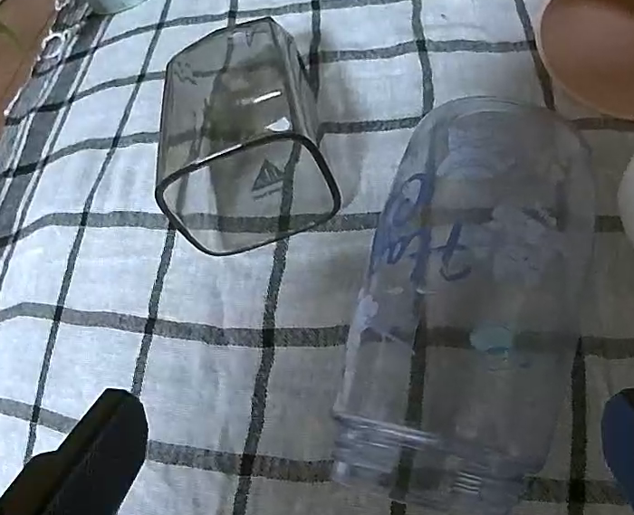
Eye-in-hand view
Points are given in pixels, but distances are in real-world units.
The estimated distance from the point at 230,409 to the point at 41,496 is 14.2 cm.
The estimated distance from the point at 224,241 to the point at 469,159 is 13.3 cm.
The estimated distance from the point at 440,222 to the point at 107,210 is 20.2 cm.
Seen from the camera, of the point at 440,222 and the point at 107,210 the further one is the point at 107,210.
Between the point at 469,159 and the point at 230,409, the one lying at greater depth is the point at 230,409.
